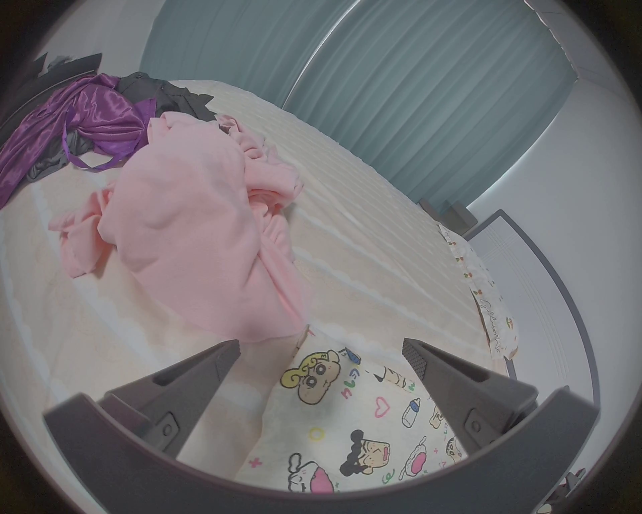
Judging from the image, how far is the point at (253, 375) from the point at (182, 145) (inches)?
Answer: 6.3 in.
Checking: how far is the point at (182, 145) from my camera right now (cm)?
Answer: 7.9 cm.
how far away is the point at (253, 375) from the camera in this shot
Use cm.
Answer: 10.1 cm.
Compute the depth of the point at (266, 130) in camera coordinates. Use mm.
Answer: 408 mm.
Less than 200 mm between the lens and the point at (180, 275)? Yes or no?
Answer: Yes.
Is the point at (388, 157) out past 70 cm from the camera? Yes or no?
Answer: Yes.
